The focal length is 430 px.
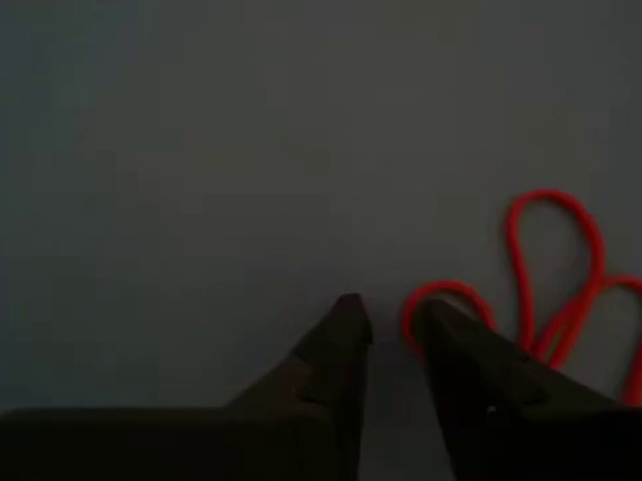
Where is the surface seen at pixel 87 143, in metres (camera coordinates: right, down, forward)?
(-0.056, -0.023, 0.109)

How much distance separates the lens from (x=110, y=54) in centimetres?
11.1

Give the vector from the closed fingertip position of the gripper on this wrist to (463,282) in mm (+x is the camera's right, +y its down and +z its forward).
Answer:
(19, -9, 4)

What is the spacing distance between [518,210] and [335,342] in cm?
6.8

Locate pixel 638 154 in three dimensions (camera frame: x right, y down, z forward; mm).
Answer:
(93, -25, 119)

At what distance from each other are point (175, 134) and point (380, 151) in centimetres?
5.2

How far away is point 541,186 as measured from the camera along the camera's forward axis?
0.116 m

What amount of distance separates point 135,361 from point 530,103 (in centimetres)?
12.1

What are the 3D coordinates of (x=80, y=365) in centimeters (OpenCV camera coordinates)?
(-5.3, 2.8, 9.9)

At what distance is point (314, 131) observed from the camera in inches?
4.45

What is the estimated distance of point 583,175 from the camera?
0.118 meters

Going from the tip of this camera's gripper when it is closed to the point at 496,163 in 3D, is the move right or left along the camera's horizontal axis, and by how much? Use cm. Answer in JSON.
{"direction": "right", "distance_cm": 3.0}

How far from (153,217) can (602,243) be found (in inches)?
4.75

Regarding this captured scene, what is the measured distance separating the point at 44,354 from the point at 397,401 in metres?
0.084

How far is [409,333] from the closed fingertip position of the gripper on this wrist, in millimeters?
6

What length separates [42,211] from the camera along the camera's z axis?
4.19 inches

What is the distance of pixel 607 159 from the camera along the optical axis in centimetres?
11.9

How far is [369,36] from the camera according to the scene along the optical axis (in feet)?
0.383

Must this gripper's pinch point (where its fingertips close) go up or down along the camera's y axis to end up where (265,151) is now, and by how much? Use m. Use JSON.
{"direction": "up", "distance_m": 0.043}

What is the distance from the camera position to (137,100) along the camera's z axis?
110 millimetres

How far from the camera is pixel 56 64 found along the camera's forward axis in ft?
0.360
